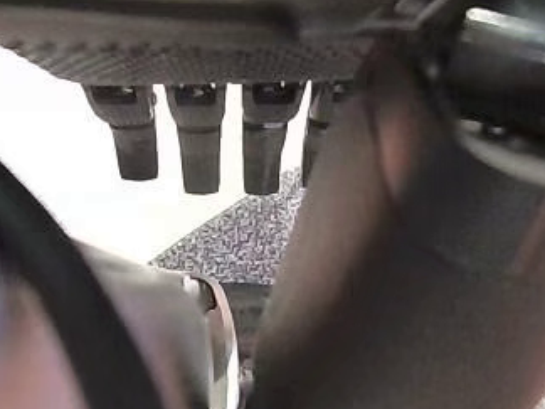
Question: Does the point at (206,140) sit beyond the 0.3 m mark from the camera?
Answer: No.

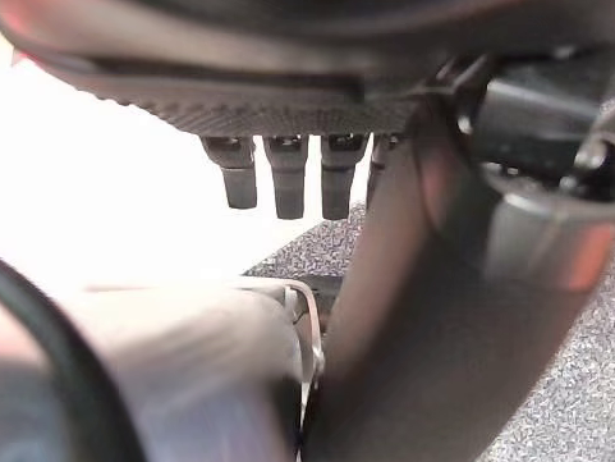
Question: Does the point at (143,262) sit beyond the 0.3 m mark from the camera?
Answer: Yes.

